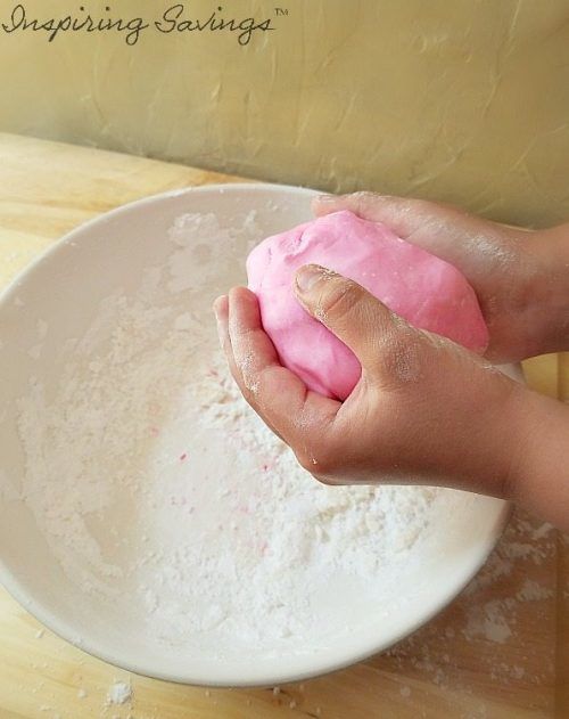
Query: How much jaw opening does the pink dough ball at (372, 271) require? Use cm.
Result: ~9.5 cm
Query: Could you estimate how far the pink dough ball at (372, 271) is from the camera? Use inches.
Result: ~18.9 in
